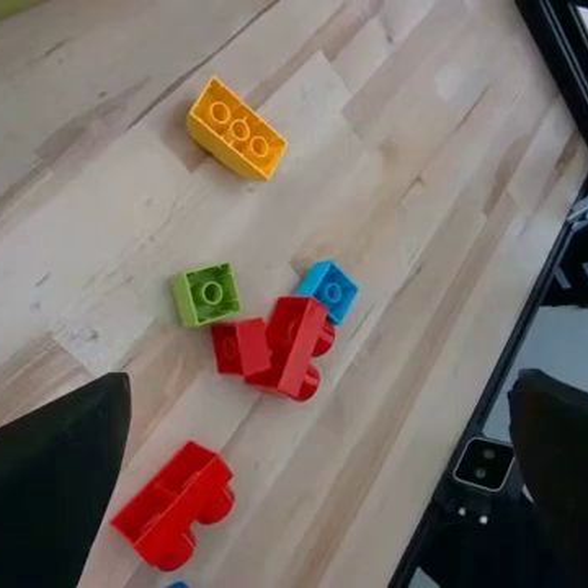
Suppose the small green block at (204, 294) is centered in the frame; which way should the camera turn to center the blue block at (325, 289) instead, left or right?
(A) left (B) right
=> (B) right
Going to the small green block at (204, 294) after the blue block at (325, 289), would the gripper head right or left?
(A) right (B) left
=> (B) left
